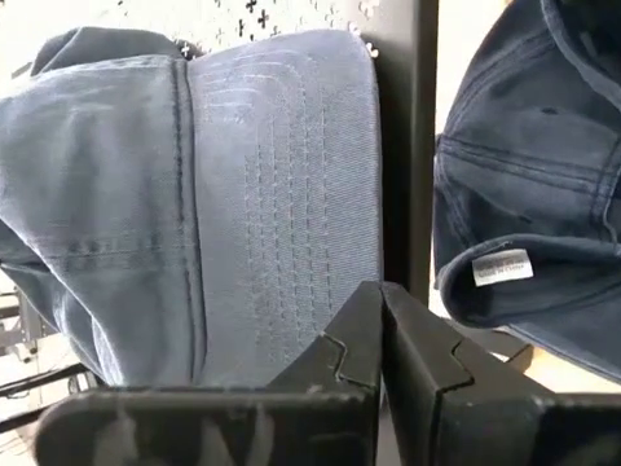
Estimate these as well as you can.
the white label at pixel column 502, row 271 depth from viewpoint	225mm.
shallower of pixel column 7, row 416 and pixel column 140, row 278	Pixel column 140, row 278.
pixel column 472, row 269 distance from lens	233mm.
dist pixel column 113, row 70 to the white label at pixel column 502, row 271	212mm.
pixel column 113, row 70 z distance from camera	176mm.
